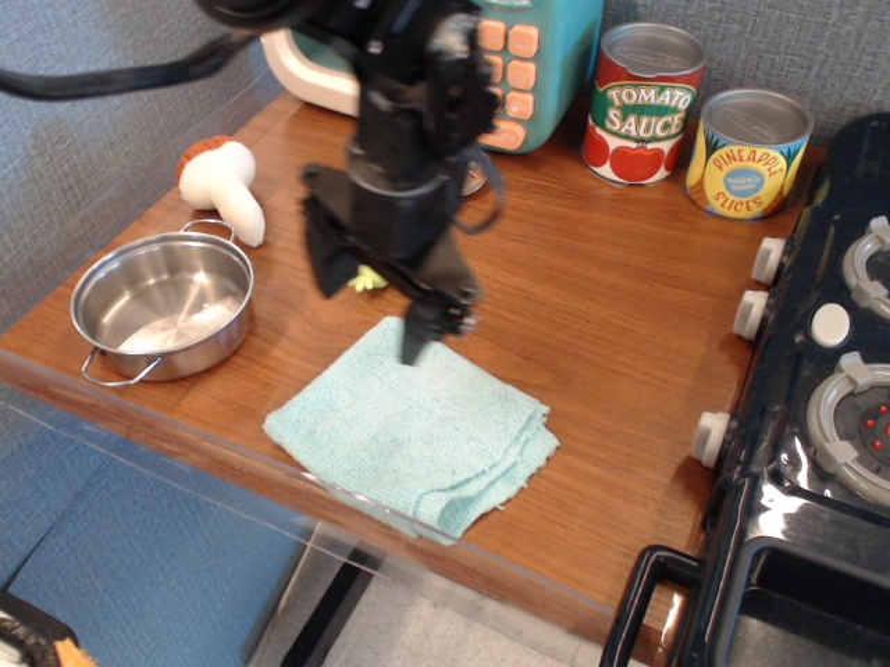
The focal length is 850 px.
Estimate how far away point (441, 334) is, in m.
0.411
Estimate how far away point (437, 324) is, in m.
0.370
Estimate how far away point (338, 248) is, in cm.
39.8
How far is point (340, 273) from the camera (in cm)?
41.6
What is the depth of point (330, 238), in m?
0.385
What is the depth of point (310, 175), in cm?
37.6
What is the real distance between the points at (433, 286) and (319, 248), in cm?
6.1
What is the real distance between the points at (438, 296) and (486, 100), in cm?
9.0
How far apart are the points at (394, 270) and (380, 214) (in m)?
0.040
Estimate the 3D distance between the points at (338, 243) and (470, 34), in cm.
14.9
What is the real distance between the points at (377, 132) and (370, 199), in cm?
3.7
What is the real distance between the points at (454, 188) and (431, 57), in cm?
9.8
